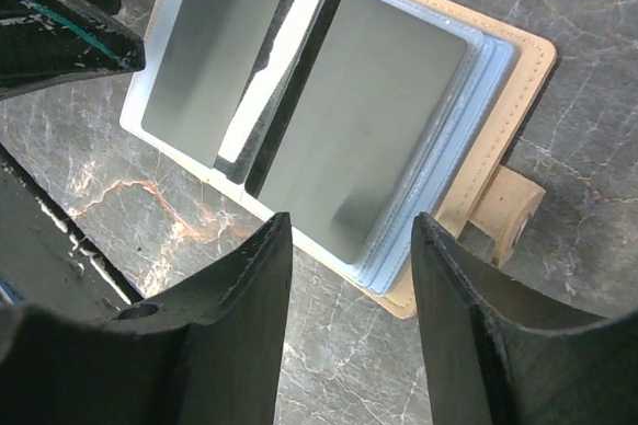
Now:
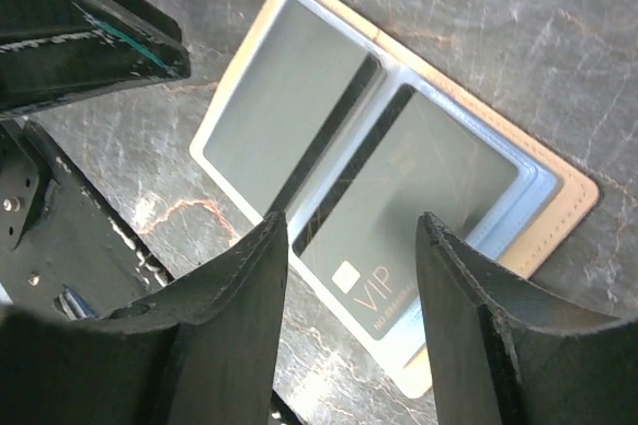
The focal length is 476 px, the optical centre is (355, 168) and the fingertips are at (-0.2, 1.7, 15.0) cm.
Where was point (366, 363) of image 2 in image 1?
[319, 353]
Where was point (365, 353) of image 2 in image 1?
[318, 344]
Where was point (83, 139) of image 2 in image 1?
[3, 110]
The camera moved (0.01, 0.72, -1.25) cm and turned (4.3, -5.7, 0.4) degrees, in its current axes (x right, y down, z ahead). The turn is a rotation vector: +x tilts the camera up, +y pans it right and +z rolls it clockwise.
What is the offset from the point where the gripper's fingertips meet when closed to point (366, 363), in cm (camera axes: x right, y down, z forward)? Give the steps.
Match in image 1: (319, 353)
Lens distortion: small
Without the rotation = (319, 353) rotated by (-4.3, 5.7, -0.4) degrees = (368, 395)
Parallax in y = 395 - 363 = 32 px
Pixels from centre = 395 - 168 = 227 px
Depth = (focal length * move down - pixels from centre * move ahead) / parallax = (476 * 0.72 - 227 * (-1.25)) / 32 = (342.72 - (-283.75)) / 32 = 626.47 / 32 = 19.6 cm
Right of the camera = (x - centre x) * depth / focal length = (366 - 355) * 19.6 / 476 = 0.5 cm
Down from the camera = (y - centre y) * depth / focal length = (363 - 168) * 19.6 / 476 = 8.0 cm
From the fingertips = (right, down, depth) - fingertips = (0.5, 8.0, 19.6) - (-0.2, 1.7, 15.0) = (0.7, 6.3, 4.6) cm
Would the fingertips close on that exact spot? no
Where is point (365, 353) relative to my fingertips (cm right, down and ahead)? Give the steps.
Match in image 1: (318, 344)
Lens distortion: small
Without the rotation = (318, 344) rotated by (-4.3, 5.7, -0.4) degrees = (366, 385)
Parallax in y = 385 - 353 = 32 px
Pixels from centre = 385 - 168 = 217 px
Depth = (focal length * move down - pixels from centre * move ahead) / parallax = (476 * 0.72 - 217 * (-1.25)) / 32 = (342.72 - (-271.25)) / 32 = 613.97 / 32 = 19.2 cm
Right of the camera = (x - centre x) * depth / focal length = (365 - 355) * 19.2 / 476 = 0.4 cm
Down from the camera = (y - centre y) * depth / focal length = (353 - 168) * 19.2 / 476 = 7.5 cm
From the fingertips = (right, down, depth) - fingertips = (0.4, 7.5, 19.2) - (-0.2, 1.7, 15.0) = (0.6, 5.8, 4.2) cm
Would the fingertips close on that exact spot? no
